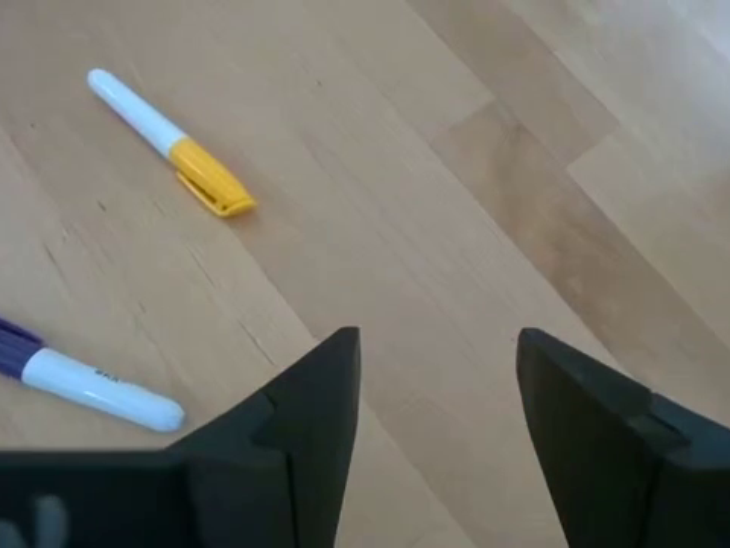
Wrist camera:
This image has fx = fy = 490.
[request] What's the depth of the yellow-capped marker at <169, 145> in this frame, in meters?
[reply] Estimated at 0.199 meters.
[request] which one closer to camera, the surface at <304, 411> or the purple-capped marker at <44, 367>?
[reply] The closer one is the surface at <304, 411>.
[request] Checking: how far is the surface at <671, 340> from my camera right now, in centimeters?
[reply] Roughly 20.4 centimeters from the viewpoint.
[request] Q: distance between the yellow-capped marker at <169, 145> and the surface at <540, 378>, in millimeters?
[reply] It's about 168 millimeters.
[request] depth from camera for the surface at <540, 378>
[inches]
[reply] About 3.6 inches.
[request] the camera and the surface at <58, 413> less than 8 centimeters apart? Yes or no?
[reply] no
